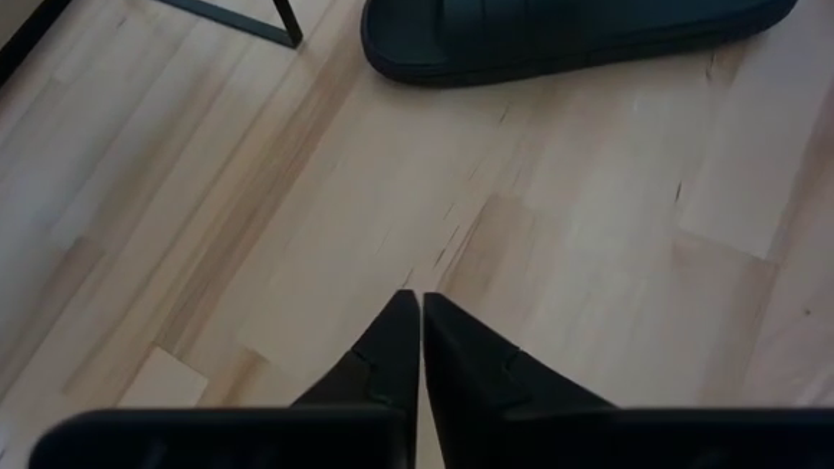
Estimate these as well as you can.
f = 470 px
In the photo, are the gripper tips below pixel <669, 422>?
no
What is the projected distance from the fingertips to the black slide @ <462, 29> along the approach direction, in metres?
around 0.184 m
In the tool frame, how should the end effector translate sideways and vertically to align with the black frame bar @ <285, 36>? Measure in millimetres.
77 mm to the left, then 76 mm up
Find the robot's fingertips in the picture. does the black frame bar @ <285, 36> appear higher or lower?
higher
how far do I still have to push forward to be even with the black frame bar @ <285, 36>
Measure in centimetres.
around 26.5 cm
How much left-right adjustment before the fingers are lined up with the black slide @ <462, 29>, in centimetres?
3.6 cm to the right
